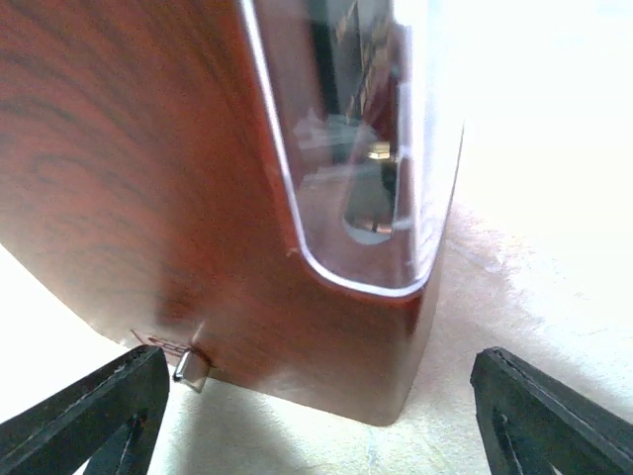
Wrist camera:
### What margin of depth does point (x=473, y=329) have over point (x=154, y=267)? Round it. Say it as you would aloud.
Two inches.

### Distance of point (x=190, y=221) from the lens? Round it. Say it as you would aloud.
Two inches.

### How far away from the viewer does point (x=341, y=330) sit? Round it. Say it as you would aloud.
Three inches.

